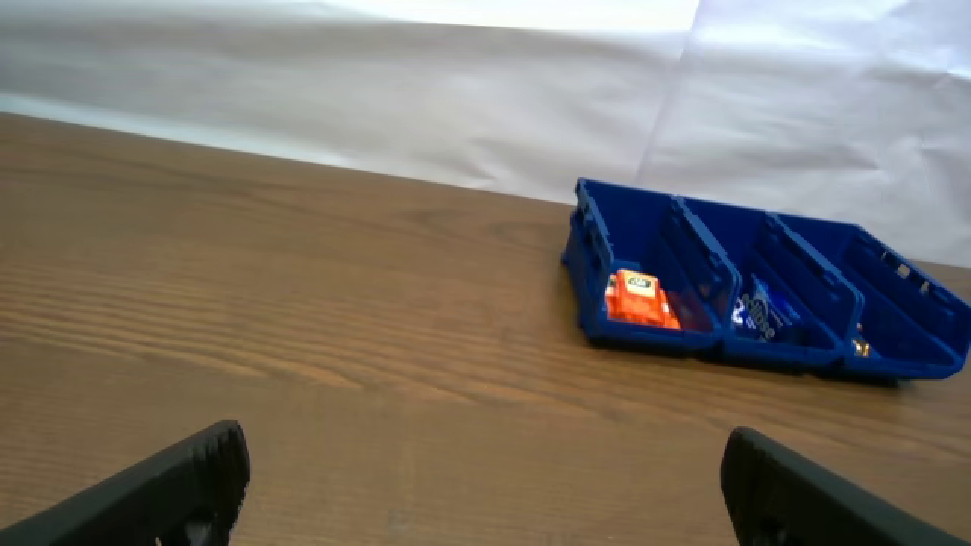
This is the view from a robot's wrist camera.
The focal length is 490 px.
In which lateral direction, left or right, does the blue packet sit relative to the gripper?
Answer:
Right.
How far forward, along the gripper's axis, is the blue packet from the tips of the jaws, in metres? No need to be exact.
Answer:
0.29 m.
